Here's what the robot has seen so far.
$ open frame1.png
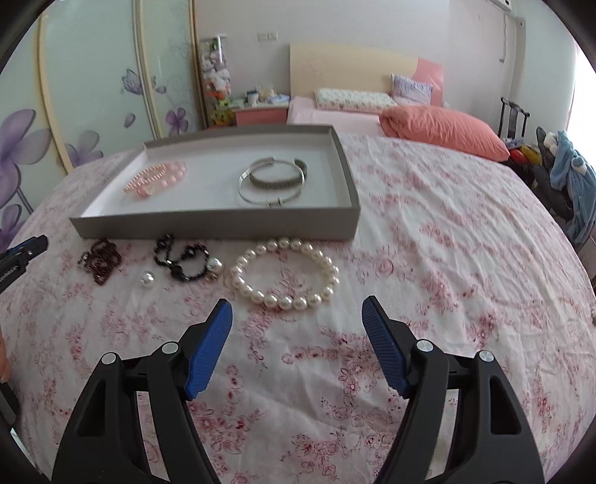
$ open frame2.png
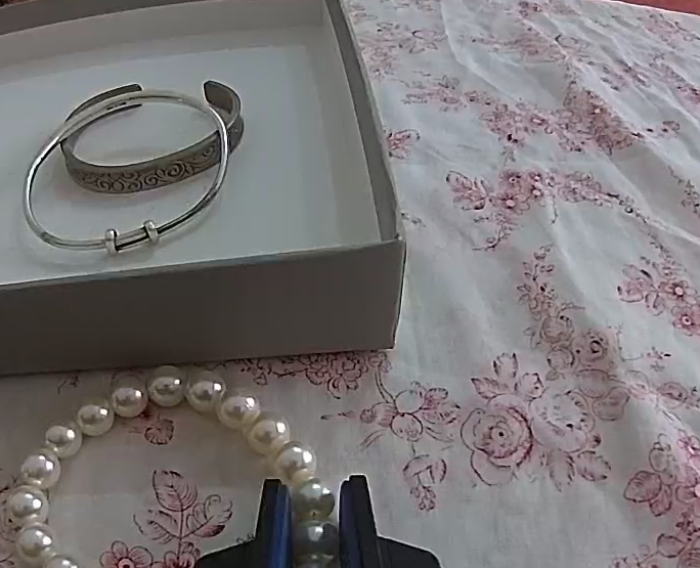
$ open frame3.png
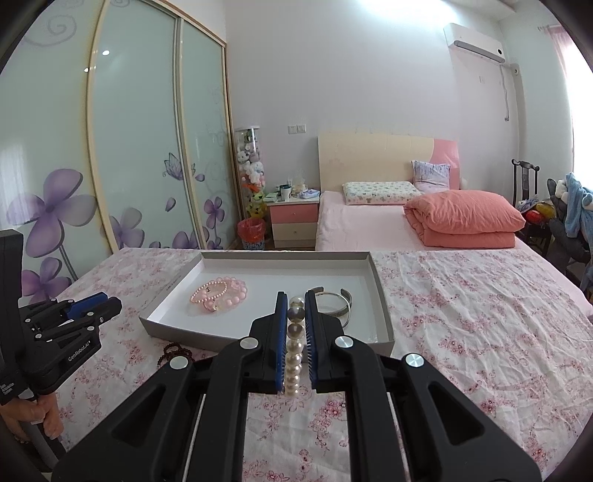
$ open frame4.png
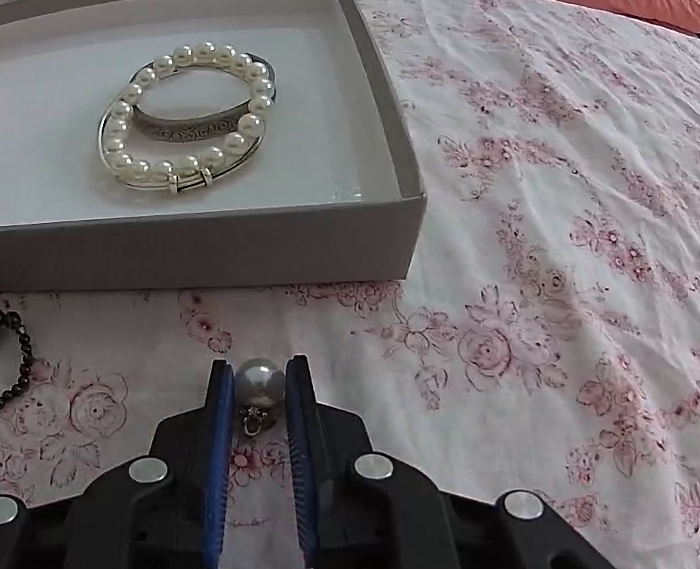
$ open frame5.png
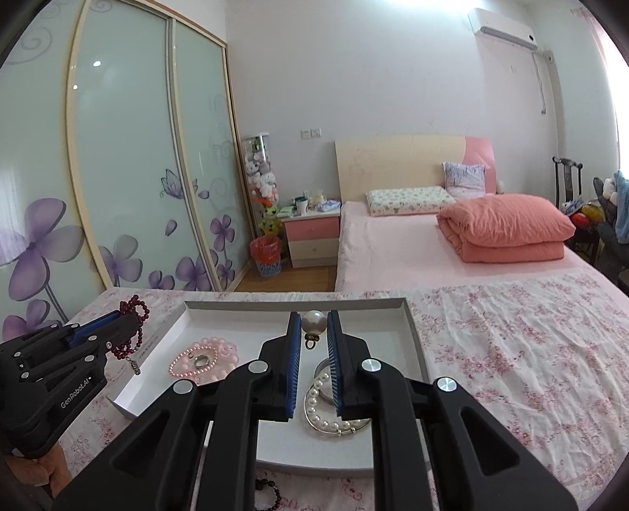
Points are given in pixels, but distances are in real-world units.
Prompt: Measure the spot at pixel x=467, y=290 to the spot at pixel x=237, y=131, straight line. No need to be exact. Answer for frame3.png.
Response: About 2262 mm, straight-line.

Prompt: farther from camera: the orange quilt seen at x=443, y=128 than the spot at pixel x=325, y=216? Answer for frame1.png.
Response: yes

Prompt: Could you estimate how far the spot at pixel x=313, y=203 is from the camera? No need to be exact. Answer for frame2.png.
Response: Its depth is about 194 mm.

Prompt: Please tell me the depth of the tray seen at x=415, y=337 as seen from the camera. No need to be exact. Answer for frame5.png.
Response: Maybe 233 mm.

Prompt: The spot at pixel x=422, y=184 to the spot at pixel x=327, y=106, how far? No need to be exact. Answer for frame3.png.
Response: Estimated: 1168 mm.

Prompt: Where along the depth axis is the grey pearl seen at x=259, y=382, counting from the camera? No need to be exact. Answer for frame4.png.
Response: Close to 119 mm.

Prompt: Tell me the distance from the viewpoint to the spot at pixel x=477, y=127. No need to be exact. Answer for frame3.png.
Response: Maybe 1698 mm.

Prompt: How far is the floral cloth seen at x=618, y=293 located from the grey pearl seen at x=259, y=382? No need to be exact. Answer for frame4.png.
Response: It comes to 128 mm.

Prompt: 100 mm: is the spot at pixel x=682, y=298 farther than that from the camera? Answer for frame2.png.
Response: yes

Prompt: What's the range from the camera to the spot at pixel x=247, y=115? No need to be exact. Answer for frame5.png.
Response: Around 1956 mm.

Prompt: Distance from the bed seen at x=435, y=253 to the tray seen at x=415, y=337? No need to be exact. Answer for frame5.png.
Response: Just about 996 mm.

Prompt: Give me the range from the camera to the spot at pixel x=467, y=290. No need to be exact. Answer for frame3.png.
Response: That's 294 mm.

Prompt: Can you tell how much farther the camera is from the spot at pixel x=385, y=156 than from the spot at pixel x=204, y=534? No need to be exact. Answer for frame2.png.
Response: Something like 33 mm.

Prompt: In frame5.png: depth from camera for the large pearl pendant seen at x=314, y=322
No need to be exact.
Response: Estimated at 119 mm.

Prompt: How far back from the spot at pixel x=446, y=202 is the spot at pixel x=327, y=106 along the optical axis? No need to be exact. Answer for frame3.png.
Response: The spot at pixel x=327, y=106 is farther by 901 mm.

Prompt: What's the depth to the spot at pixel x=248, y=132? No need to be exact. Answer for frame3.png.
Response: About 1987 mm.

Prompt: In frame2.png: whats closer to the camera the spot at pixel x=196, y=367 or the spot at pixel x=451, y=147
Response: The spot at pixel x=196, y=367 is closer.

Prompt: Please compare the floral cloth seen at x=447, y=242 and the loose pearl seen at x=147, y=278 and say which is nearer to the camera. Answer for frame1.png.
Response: That would be the loose pearl.

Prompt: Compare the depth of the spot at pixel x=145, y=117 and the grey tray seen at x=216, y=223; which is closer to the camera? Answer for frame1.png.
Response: The grey tray seen at x=216, y=223, I think.

